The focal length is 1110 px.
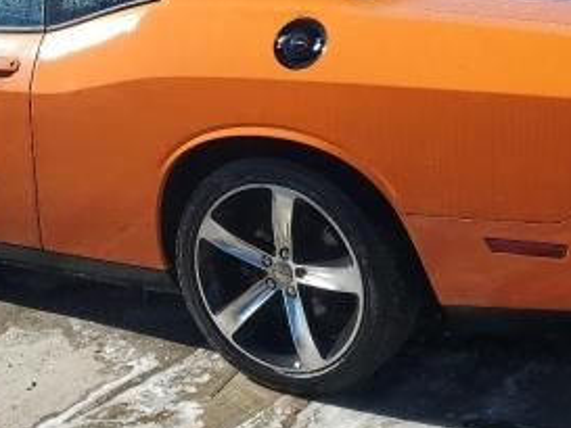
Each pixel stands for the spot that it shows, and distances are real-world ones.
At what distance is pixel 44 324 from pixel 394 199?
5.47 ft

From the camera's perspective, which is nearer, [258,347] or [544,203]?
[544,203]

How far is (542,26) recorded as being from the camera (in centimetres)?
291

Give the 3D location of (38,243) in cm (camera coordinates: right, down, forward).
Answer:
(-86, 10, 382)

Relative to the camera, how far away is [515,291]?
302 cm

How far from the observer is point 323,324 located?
343 centimetres

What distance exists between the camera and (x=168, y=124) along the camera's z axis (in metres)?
3.34

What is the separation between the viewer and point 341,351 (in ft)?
10.9

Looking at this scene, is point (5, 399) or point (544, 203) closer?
point (544, 203)

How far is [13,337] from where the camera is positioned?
4030 millimetres

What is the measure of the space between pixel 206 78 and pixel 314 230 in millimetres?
553

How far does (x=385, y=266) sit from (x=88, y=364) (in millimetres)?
1208

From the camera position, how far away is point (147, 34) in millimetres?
3400

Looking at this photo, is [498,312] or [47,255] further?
[47,255]

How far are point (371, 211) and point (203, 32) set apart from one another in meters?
0.73

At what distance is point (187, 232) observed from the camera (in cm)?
346

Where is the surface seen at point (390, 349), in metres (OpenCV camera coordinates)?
(0.30, 0.39, 3.29)

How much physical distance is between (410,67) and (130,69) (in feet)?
3.01

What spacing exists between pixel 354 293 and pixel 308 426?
428 millimetres

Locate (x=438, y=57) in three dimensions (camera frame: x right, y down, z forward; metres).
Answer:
(0.40, -0.42, 2.94)

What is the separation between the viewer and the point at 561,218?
2.86 metres
